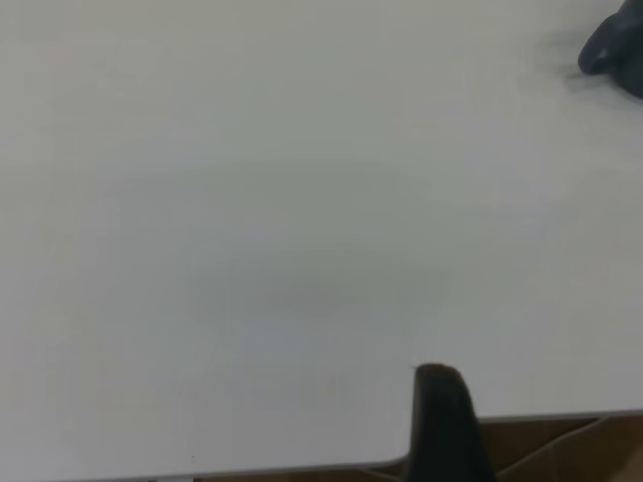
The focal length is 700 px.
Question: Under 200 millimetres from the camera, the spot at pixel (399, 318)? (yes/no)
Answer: No.

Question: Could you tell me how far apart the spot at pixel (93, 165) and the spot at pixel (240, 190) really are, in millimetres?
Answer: Around 117 millimetres, point to point.

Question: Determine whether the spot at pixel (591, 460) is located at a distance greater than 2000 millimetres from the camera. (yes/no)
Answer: No.

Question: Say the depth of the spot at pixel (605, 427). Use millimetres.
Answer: Around 1333 millimetres.

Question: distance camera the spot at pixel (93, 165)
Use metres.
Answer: Estimated at 0.545 metres.

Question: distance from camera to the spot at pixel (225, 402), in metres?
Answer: Roughly 0.464 metres from the viewpoint.

